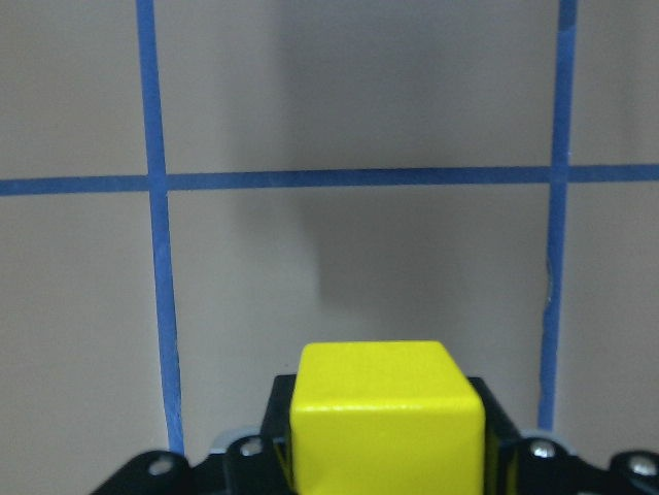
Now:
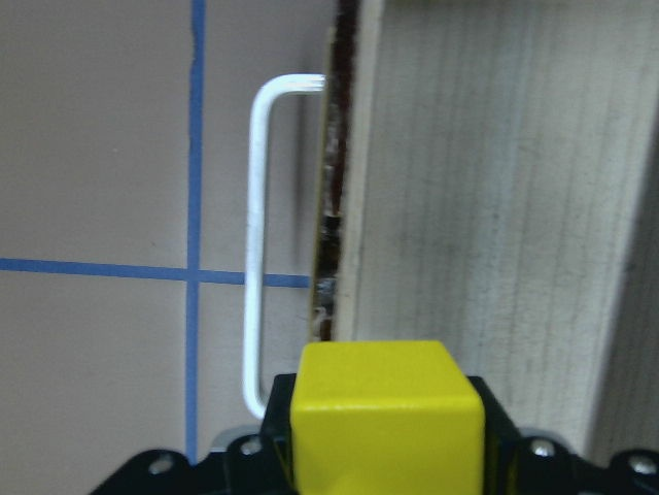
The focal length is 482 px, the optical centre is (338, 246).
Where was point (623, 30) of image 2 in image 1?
out of view
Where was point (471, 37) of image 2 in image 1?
out of view
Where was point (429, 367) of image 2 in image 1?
moved
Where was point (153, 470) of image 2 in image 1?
on the gripper
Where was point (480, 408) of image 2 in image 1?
on the gripper
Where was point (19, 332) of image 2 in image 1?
out of view
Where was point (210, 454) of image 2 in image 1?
on the gripper
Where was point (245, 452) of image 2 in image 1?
on the gripper
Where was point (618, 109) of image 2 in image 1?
out of view
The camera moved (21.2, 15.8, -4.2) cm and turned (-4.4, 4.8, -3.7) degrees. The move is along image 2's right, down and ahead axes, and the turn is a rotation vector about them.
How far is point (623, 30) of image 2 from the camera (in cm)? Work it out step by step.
Match in image 1: out of view, so can't triangulate
Depth by eye ≈ 23.1 cm
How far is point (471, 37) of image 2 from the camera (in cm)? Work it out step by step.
Match in image 1: out of view, so can't triangulate
Depth by eye ≈ 23.3 cm
